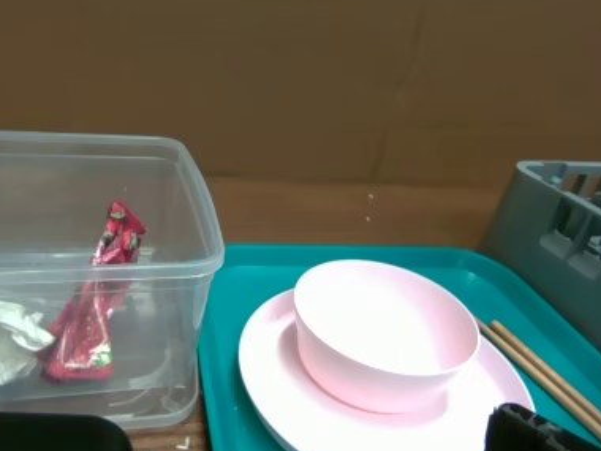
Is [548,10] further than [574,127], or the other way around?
[574,127]

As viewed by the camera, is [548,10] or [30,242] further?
[548,10]

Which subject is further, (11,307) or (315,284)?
(315,284)

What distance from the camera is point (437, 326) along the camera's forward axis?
367mm

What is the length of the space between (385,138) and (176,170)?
1.164 feet

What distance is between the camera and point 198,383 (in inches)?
12.55

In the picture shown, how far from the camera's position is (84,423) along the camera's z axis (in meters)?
0.227

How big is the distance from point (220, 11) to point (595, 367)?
46.8 cm

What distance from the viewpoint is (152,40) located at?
534 mm

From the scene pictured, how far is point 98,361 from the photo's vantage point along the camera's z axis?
282 mm

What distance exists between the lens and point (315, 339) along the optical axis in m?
0.306

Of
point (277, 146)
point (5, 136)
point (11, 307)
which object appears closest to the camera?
point (11, 307)

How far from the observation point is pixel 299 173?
25.77 inches

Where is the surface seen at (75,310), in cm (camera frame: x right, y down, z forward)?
(-11.7, 4.5, 25.5)

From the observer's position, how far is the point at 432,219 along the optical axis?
62.1 centimetres

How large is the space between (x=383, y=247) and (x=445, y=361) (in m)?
0.161

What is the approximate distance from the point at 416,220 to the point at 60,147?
0.397 metres

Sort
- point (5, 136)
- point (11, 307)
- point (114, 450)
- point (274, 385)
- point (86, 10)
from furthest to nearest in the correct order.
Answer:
point (86, 10) → point (5, 136) → point (274, 385) → point (11, 307) → point (114, 450)

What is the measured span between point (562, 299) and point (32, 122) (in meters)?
0.553

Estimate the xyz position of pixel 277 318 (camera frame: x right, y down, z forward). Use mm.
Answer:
(-17, 66, 364)

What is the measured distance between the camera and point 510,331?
0.439 metres

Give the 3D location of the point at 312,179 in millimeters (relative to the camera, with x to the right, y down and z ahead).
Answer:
(13, -58, 663)

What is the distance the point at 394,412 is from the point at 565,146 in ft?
1.845
